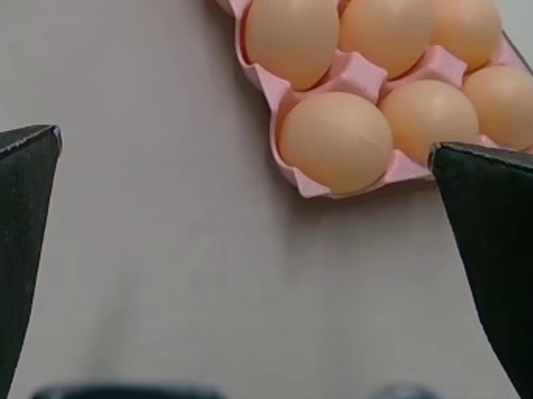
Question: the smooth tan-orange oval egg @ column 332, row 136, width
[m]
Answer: About 0.040 m, judging by the image.

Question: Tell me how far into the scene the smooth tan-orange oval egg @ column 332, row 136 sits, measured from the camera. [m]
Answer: Depth: 0.221 m.

